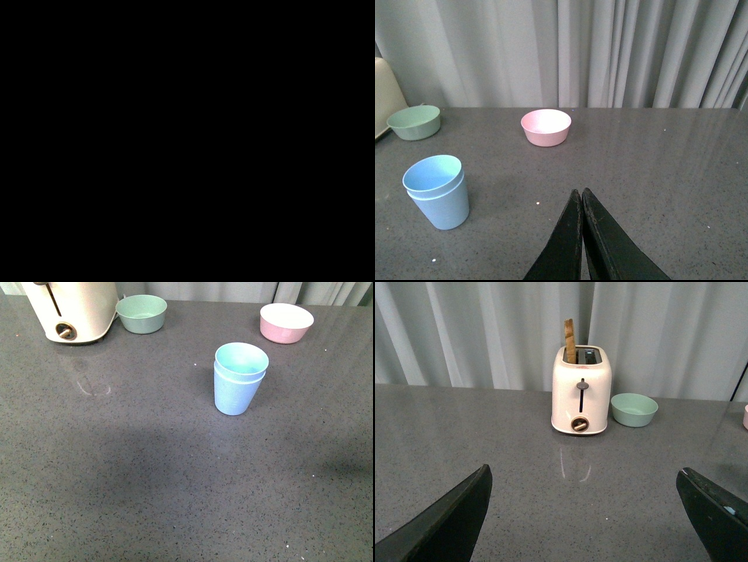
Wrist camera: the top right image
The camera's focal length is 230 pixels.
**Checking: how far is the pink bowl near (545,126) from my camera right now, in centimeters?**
61.2 centimeters

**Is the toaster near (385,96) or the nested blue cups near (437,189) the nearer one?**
the nested blue cups

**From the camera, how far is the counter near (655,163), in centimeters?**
49.3 centimeters

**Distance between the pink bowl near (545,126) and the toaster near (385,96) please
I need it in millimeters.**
428 millimeters

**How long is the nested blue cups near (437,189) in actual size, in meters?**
0.113 meters

